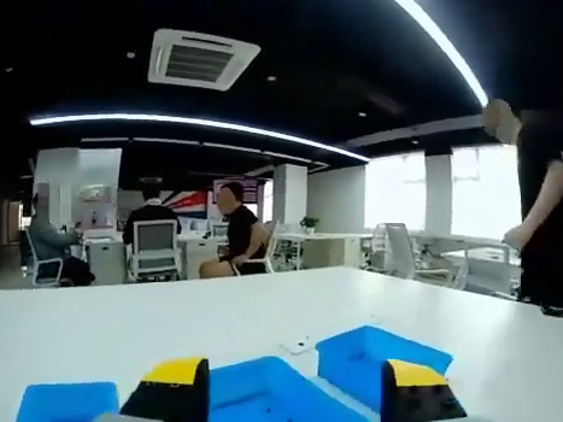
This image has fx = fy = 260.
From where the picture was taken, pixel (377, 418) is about 0.202 m away.
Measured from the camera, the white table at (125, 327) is 0.420 m away.
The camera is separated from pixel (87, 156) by 2.946 m.
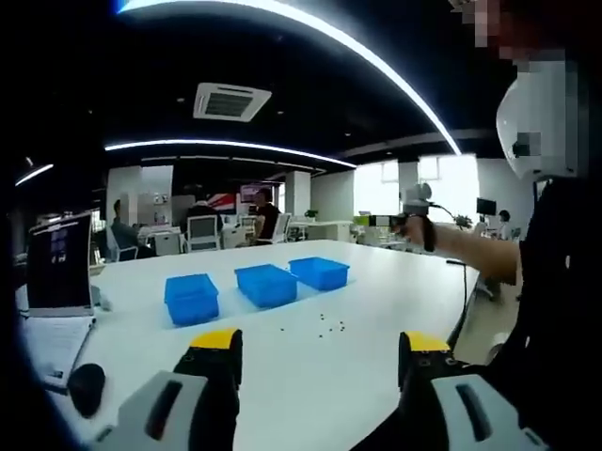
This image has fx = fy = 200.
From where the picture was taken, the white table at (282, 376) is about 0.218 m away.
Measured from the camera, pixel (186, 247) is 2.403 m away.
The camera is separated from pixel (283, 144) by 3.855 m.
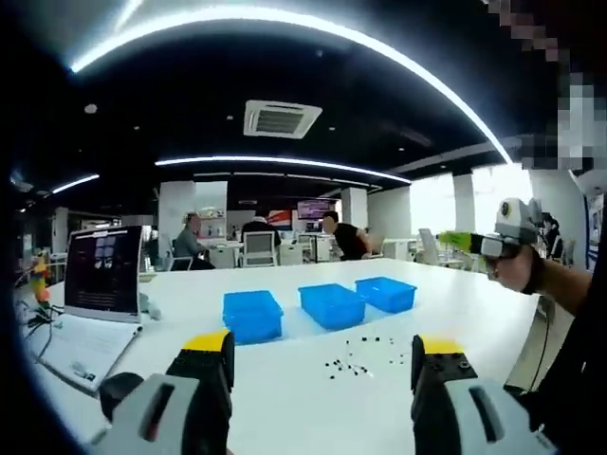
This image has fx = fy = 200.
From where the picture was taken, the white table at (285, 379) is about 0.237 m away.
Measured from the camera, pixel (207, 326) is 0.380 m away.
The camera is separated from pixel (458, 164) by 3.303 m.
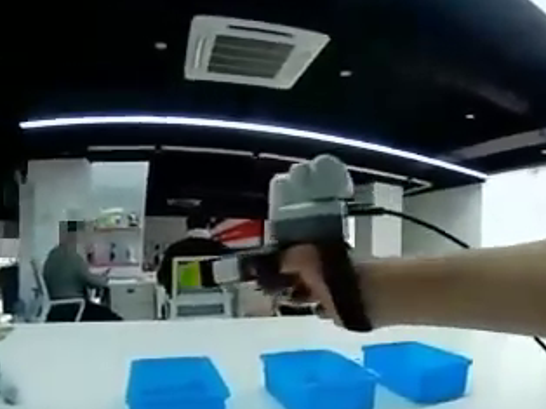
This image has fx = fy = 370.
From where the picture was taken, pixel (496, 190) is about 4.629 m away.
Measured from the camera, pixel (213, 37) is 2.350 m away.
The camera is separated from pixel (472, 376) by 0.528 m.
